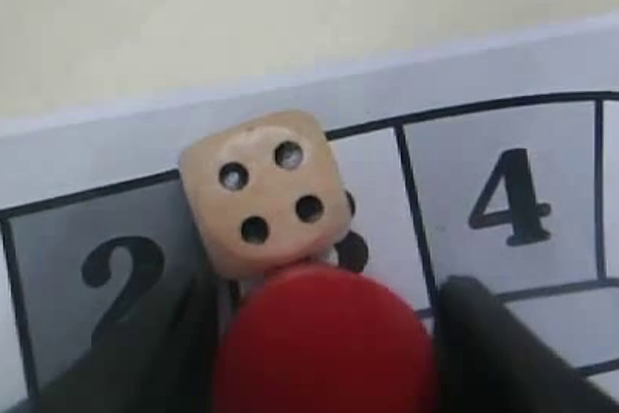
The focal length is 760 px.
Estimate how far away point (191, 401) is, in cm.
9.9
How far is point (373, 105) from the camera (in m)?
0.18
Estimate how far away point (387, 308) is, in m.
0.11
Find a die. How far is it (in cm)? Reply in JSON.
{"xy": [265, 191], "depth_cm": 14.6}
